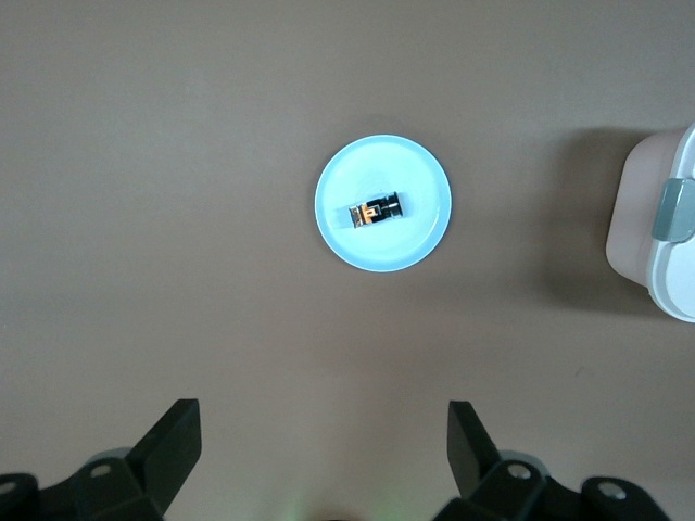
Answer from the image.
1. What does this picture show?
A small black and orange cylindrical object, which looks like a battery, lies on a round light blue plate on a plain grey-beige surface, with part of a pale container at the right edge and two black gripper fingers at the bottom.
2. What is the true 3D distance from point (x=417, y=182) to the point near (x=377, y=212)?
~3.0 inches
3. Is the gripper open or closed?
It is open.
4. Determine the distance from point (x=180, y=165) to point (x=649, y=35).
~25.4 inches
